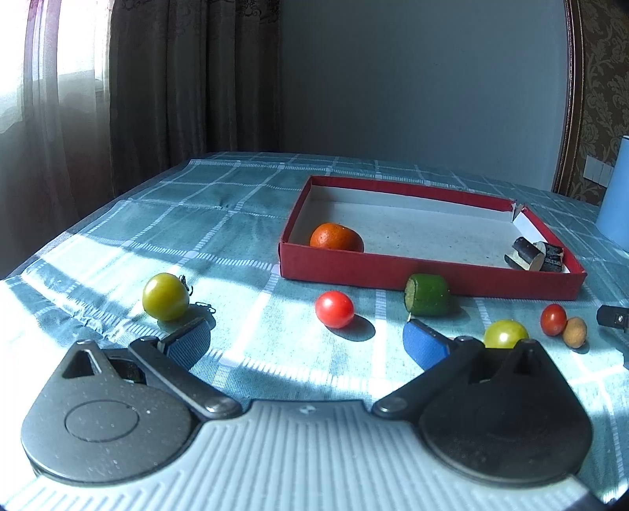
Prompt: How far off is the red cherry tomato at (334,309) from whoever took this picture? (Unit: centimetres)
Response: 19.3 cm.

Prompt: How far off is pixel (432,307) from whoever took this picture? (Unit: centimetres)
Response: 20.1 cm.

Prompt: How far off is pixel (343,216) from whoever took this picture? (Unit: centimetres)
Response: 35.6 cm.

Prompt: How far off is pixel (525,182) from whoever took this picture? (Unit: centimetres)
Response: 94.7 cm.

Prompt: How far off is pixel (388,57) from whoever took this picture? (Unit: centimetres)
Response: 98.5 cm.

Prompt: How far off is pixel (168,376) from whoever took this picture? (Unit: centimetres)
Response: 7.2 cm.

